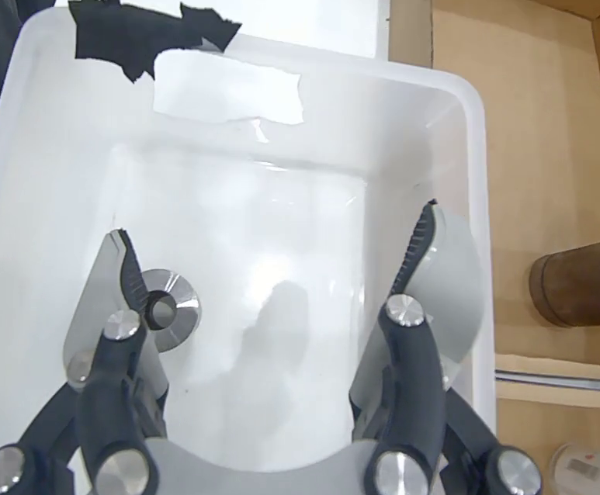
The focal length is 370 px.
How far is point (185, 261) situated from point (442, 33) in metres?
0.269

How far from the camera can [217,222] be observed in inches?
9.07

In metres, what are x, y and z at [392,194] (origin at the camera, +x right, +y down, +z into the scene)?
(0.055, -0.033, 0.230)

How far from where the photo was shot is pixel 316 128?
0.675 ft

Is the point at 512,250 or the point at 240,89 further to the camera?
the point at 512,250

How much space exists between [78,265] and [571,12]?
45.9 centimetres

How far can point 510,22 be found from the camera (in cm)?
30.7

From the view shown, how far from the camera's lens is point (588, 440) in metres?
0.255

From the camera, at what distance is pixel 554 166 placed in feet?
0.950

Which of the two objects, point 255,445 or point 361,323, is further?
point 361,323

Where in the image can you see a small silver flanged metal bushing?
(169,311)

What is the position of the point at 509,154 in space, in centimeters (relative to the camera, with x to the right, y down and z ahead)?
(15.9, -7.1, 28.3)

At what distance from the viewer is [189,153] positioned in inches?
9.16

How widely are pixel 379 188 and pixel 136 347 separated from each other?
197mm

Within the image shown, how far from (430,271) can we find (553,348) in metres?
0.226

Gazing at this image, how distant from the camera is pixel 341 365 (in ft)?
0.761

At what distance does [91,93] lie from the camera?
0.587ft

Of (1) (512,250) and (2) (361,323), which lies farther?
(1) (512,250)
